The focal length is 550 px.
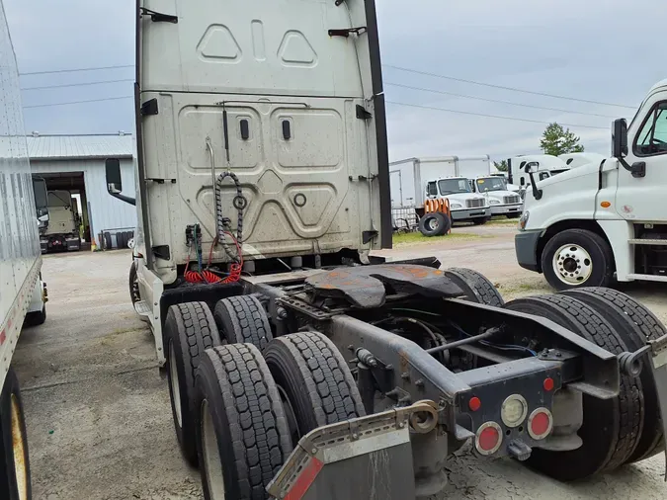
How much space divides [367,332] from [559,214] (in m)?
5.89

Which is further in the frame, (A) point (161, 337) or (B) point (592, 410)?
(A) point (161, 337)

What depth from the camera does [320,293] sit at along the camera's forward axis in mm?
3385

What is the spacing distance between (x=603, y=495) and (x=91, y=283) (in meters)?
13.8

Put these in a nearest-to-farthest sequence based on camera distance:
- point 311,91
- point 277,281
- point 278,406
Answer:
point 278,406, point 277,281, point 311,91

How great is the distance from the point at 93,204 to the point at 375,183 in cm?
2658

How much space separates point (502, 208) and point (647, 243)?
1942 centimetres

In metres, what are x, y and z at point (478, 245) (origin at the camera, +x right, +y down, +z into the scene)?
(4.38, -0.13, 16.53)

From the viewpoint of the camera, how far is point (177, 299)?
4.60 m

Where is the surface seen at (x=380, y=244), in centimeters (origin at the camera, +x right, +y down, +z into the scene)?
(49, -6, 565)

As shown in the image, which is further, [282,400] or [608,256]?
[608,256]

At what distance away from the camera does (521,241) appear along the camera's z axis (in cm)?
833

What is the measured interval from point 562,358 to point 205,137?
362cm

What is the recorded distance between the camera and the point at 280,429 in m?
2.32

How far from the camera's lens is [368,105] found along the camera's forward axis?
5.41 metres

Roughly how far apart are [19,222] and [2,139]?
96cm

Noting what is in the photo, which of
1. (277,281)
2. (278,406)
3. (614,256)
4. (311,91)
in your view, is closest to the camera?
(278,406)

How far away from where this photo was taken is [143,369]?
5.79 m

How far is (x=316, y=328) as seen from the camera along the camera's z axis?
333 cm

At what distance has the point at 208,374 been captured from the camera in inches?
101

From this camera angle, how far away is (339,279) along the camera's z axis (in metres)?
3.45

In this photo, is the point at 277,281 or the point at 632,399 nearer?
the point at 632,399

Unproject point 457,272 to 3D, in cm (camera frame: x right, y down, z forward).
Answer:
(99, 18, 440)
